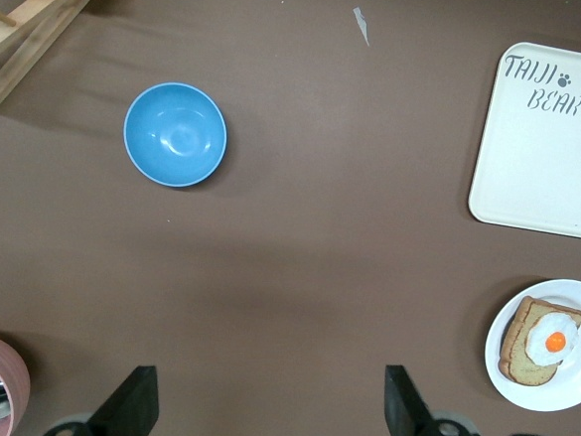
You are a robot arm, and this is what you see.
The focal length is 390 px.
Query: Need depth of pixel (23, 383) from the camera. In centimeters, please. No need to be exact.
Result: 55 cm
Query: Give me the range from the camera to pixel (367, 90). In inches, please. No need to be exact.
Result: 22 in
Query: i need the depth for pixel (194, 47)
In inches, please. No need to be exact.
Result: 21 in
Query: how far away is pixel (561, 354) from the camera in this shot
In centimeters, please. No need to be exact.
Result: 58 cm
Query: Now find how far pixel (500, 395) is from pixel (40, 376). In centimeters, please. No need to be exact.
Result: 75 cm
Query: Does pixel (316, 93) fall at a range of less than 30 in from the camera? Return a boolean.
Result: true
